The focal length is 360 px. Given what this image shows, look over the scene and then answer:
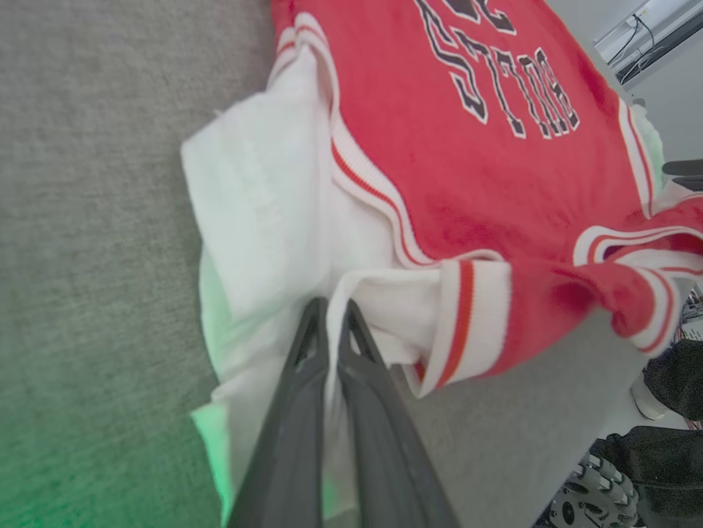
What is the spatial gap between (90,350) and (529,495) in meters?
0.153

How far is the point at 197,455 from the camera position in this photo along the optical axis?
0.260 feet

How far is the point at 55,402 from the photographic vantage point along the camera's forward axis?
6.7 centimetres

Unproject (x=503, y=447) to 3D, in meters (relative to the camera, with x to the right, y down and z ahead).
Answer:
(0.055, 0.067, 0.135)

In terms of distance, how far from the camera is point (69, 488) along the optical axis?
0.214 feet

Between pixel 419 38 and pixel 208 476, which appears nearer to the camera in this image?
pixel 208 476

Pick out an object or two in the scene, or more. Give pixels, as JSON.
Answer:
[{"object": "white cloth", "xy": [277, 219]}, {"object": "collar", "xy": [657, 257]}]

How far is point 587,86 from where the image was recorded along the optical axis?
295mm

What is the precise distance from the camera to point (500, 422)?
0.137 m

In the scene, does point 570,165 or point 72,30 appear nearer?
point 72,30

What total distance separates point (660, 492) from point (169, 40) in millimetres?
750

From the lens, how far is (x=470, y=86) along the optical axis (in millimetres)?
178

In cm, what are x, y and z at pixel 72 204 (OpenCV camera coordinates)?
(-6.2, -1.3, 7.5)

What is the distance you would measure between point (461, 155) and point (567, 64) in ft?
0.678

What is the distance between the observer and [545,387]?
15.6cm

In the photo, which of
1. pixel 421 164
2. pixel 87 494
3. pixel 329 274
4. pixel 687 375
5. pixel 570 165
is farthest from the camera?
pixel 687 375

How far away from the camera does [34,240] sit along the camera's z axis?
70 millimetres

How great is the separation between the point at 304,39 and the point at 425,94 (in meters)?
0.061
